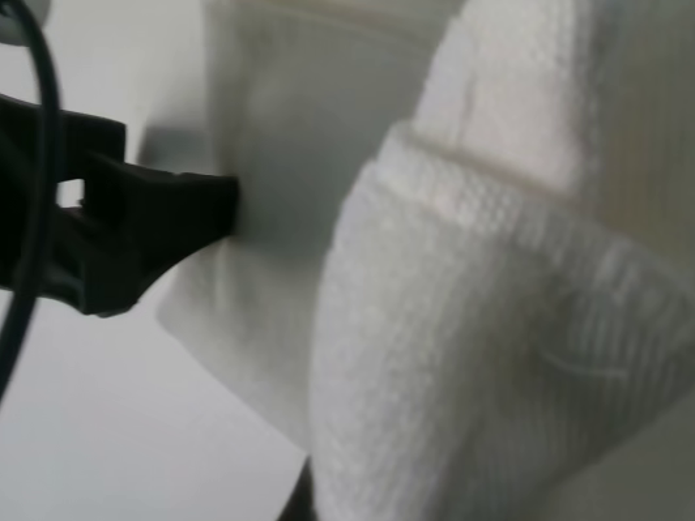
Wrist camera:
**Question:** In three-dimensional space, how far apart are the point at 84,289 and the point at 127,78? (Unit: centimetres) Just the number.
**Answer:** 15.1

**Question:** Depth comparison between the point at 226,319 and the point at 84,289: which is farther?
**Answer:** point at 226,319

**Question:** Check if the point at 352,77 is closer to camera than the point at 127,78.
**Answer:** yes

**Question:** What's the depth to the point at 145,490? (Unit: centimetres) Just the number.
**Answer:** 37.0

**Question:** Measure how far the point at 648,39 and the point at 352,77 are from each other. (Unit: centimetres) Just the number.
**Answer:** 10.1

**Question:** Q: distance between the point at 226,319 and the point at 173,428? (Unit: centimetres) Just the number.
**Answer:** 6.4

